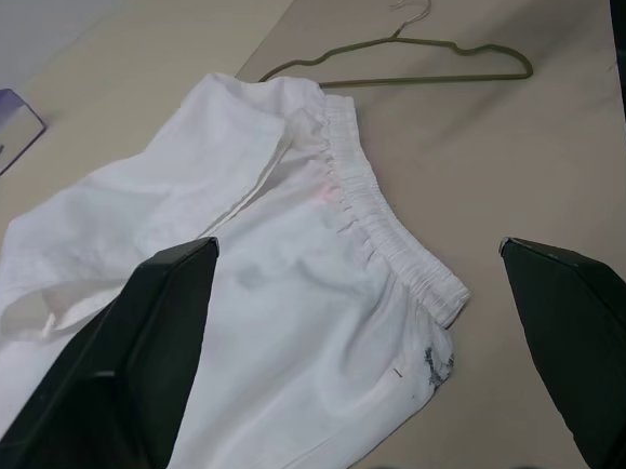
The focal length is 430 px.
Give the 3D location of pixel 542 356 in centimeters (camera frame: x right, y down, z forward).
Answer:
(4.7, 2.5, 8.7)

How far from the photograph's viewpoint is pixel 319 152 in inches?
13.32

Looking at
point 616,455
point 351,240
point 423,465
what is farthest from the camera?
point 351,240

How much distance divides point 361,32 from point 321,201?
27.4 cm

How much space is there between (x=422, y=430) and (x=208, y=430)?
4.26 inches

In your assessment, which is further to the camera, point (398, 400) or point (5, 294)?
point (5, 294)

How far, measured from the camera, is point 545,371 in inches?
3.37

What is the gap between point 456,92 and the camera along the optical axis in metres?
0.361

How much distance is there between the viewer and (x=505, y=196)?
0.274 meters

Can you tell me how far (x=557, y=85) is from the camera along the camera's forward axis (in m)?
0.337

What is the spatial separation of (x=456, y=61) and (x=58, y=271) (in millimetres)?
380

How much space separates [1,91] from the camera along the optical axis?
0.493 m

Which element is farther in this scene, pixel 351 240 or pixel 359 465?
pixel 351 240

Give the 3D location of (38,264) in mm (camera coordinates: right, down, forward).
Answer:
(-199, 22, 309)

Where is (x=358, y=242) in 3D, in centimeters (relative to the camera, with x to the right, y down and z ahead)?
(2.9, 0.5, 27.8)

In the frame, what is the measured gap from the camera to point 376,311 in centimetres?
24.4

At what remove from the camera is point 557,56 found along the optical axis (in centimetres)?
36.3

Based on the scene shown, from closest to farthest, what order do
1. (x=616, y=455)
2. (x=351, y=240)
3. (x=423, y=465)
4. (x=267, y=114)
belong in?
1. (x=616, y=455)
2. (x=423, y=465)
3. (x=351, y=240)
4. (x=267, y=114)

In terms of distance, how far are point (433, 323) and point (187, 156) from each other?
0.252 meters

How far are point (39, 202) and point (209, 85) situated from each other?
0.683 ft

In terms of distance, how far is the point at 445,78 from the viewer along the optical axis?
37.8 centimetres

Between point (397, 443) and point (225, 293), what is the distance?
13.4cm
